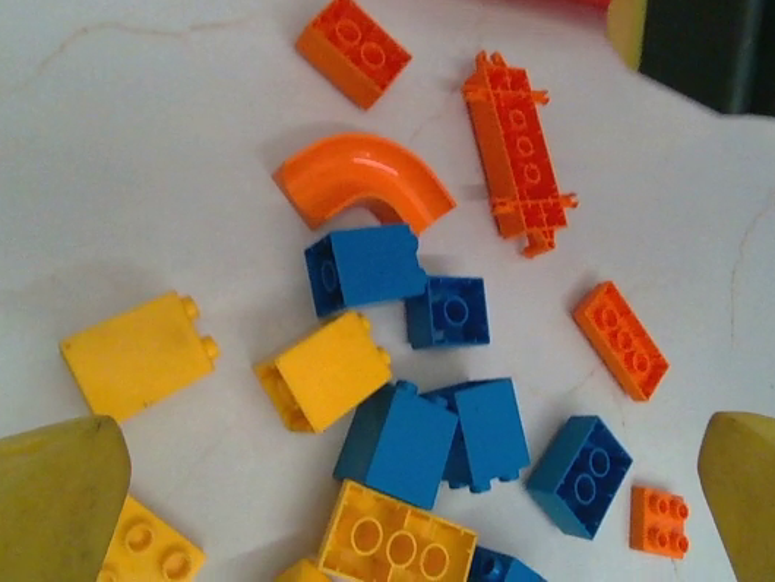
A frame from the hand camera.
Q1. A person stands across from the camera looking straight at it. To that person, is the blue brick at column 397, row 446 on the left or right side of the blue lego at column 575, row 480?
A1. right

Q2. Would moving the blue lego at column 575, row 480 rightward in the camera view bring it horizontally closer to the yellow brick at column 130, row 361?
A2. no

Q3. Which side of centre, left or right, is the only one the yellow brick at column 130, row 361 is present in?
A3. left

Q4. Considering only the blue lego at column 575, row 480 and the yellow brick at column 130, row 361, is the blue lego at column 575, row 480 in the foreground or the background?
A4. the background

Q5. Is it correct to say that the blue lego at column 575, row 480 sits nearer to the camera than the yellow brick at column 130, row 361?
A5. no

